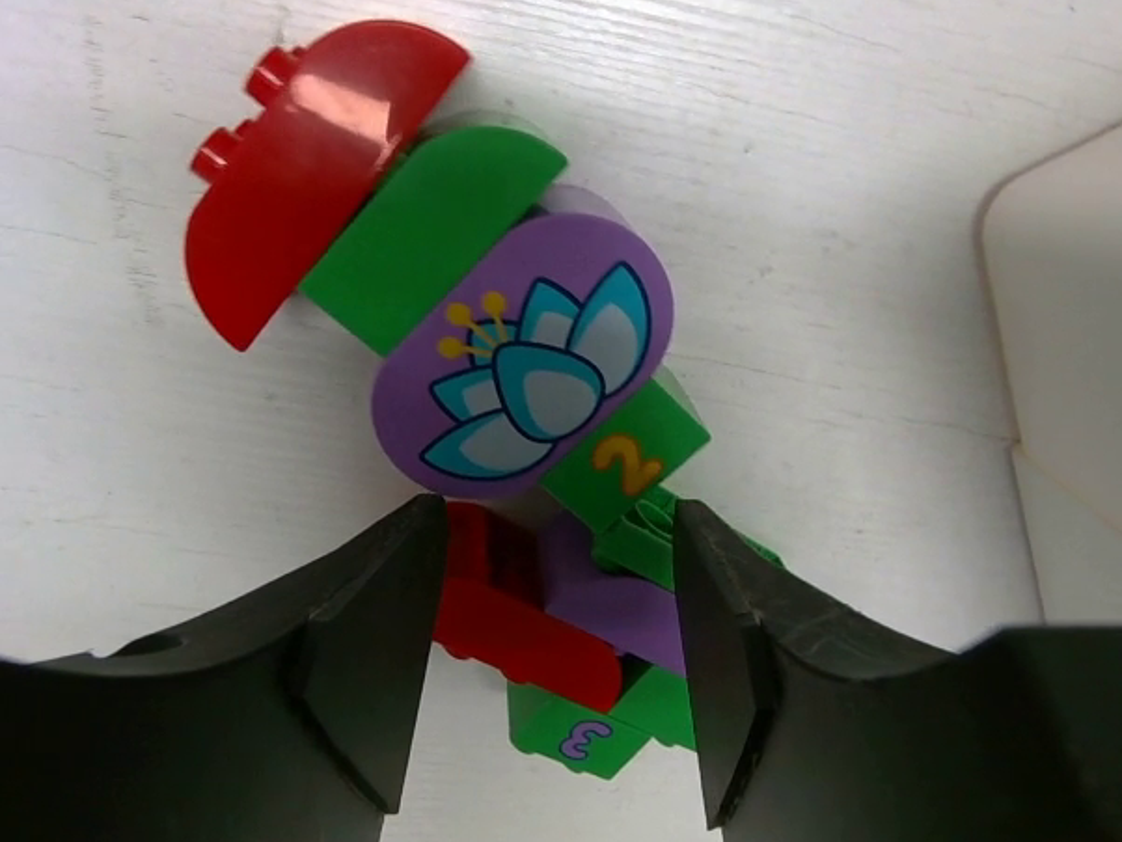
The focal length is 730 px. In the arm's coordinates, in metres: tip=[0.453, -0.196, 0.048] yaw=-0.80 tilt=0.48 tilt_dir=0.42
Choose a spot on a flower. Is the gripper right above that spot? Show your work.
Flower: pixel (545, 369)
Spot straight below the gripper: (555, 513)
Error right in the image: about -0.002 m
Error up in the image: about 0.033 m
Image right, in the arm's axes = (cos(yaw), sin(yaw)) = (cos(-0.80), sin(-0.80)) = (0.697, -0.717)
Image up, in the arm's axes = (-sin(yaw), cos(yaw)) = (0.717, 0.697)
Move = error right * image right + error up * image up = -0.002 * (0.697, -0.717) + 0.033 * (0.717, 0.697) = (0.022, 0.024) m
New position = tip + move = (0.453, -0.196) + (0.022, 0.024) = (0.475, -0.172) m
Length of the move = sqrt(0.022^2 + 0.024^2) = 0.033 m
Lined up (within 0.02 m)? 0.033 >= 0.02, so no
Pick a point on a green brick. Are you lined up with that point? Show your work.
Green brick: pixel (453, 196)
Spot straight below the gripper: (555, 513)
Error right in the image: about -0.016 m
Error up in the image: about 0.063 m
Image right, in the arm's axes = (cos(yaw), sin(yaw)) = (cos(-0.80), sin(-0.80)) = (0.697, -0.717)
Image up, in the arm's axes = (-sin(yaw), cos(yaw)) = (0.717, 0.697)
Move = error right * image right + error up * image up = -0.016 * (0.697, -0.717) + 0.063 * (0.717, 0.697) = (0.034, 0.055) m
New position = tip + move = (0.453, -0.196) + (0.034, 0.055) = (0.487, -0.141) m
Length of the move = sqrt(0.034^2 + 0.055^2) = 0.065 m
Lined up (within 0.02 m)? 0.065 >= 0.02, so no
